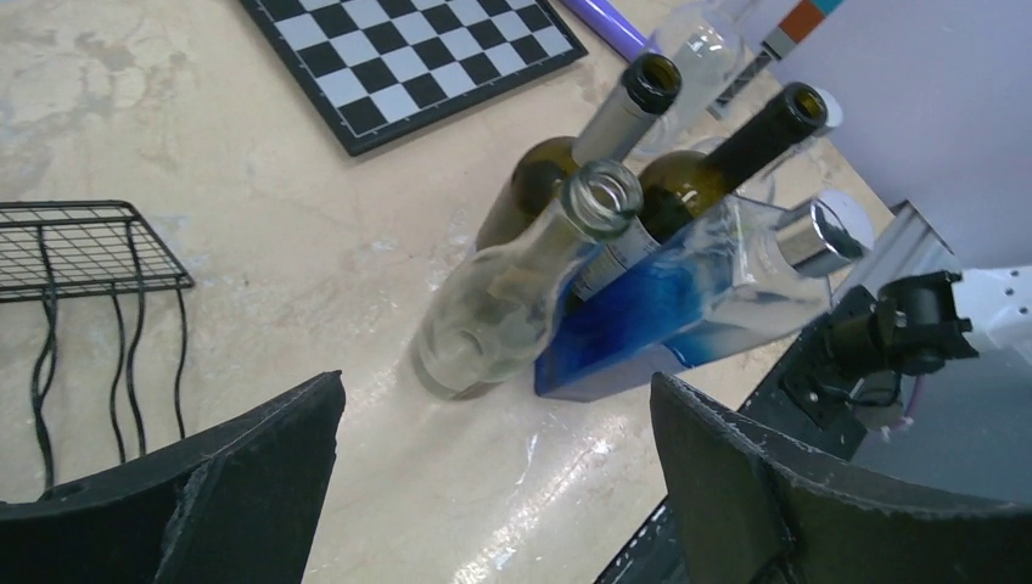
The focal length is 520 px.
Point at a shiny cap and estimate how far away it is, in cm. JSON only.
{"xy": [822, 231], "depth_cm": 21.6}
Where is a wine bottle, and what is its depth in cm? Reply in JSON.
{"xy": [689, 179], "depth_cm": 33.4}
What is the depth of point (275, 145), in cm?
47.8
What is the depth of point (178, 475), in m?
0.08
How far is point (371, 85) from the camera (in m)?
0.51
